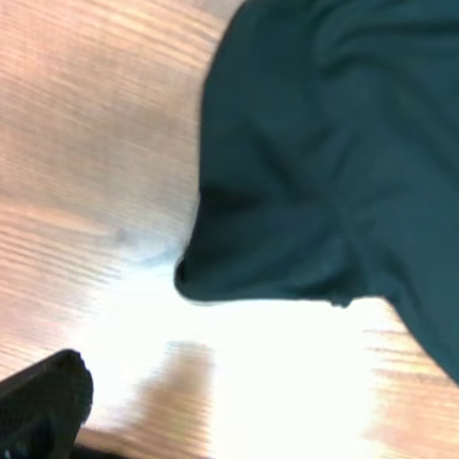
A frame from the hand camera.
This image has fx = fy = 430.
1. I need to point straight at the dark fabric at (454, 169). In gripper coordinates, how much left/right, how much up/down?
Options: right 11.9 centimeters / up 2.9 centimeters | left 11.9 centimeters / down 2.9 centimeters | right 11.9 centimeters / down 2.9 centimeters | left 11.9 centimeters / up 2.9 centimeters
right 11.9 centimeters / down 2.9 centimeters
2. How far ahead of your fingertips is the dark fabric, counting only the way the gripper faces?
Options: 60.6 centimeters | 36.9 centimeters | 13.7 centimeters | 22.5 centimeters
22.5 centimeters
